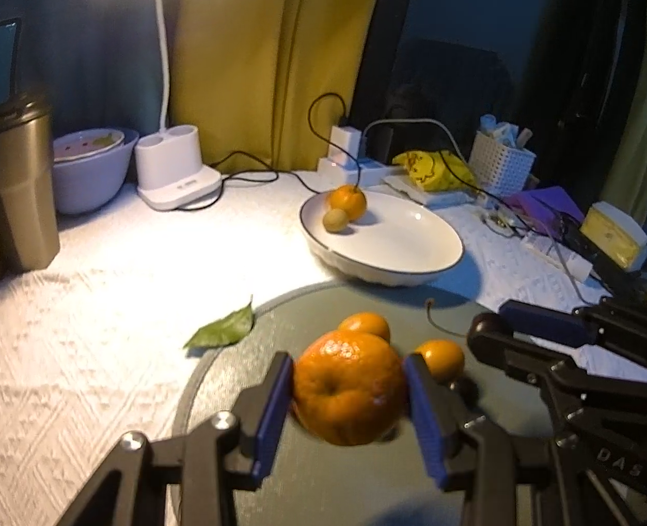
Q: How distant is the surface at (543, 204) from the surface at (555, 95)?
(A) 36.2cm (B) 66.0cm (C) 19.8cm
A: (B) 66.0cm
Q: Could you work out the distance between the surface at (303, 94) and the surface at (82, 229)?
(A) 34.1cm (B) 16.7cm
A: (A) 34.1cm
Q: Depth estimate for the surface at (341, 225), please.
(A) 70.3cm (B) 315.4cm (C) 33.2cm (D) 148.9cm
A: (C) 33.2cm
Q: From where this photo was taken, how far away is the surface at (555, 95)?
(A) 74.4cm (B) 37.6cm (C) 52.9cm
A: (A) 74.4cm
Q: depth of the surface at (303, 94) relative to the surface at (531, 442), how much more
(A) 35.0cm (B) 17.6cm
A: (A) 35.0cm
